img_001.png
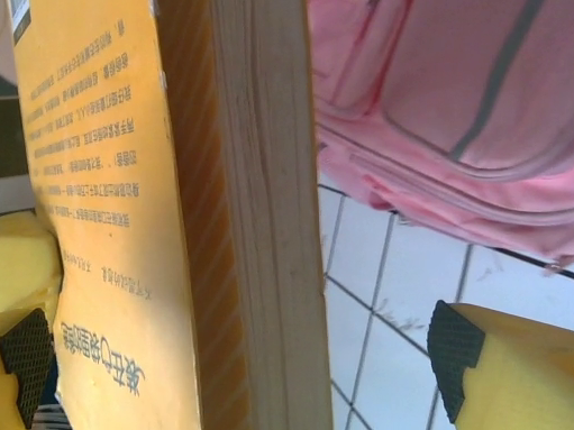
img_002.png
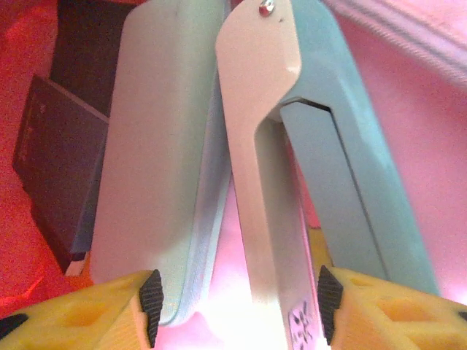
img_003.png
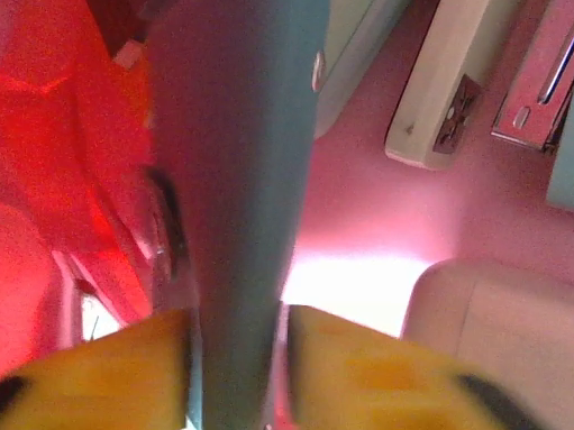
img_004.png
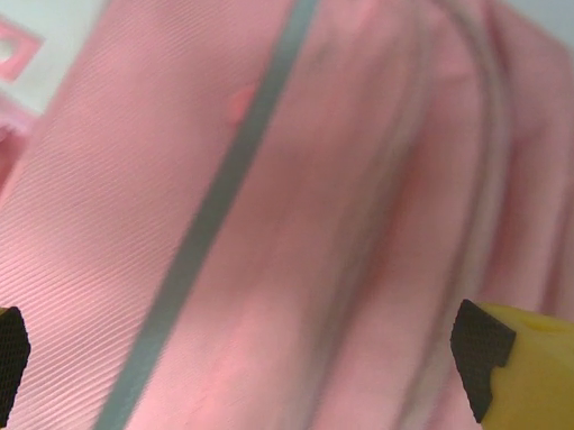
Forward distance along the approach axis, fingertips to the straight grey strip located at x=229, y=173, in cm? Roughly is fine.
7 cm.

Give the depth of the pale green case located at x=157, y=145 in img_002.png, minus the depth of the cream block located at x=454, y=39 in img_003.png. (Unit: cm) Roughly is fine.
2 cm.

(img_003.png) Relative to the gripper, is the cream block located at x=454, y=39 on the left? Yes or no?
No.

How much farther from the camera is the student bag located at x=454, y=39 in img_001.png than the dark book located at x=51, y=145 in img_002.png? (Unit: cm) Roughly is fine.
5 cm.

